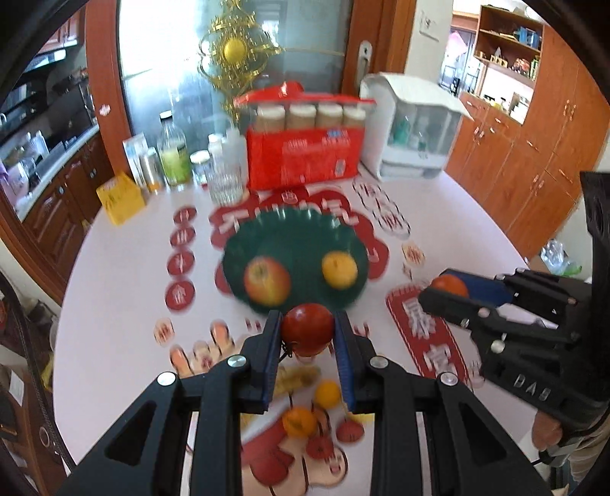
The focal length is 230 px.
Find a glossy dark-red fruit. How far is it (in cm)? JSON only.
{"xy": [307, 329], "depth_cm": 10.7}
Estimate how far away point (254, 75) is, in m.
0.456
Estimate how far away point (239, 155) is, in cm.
47.8
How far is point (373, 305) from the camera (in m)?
0.360
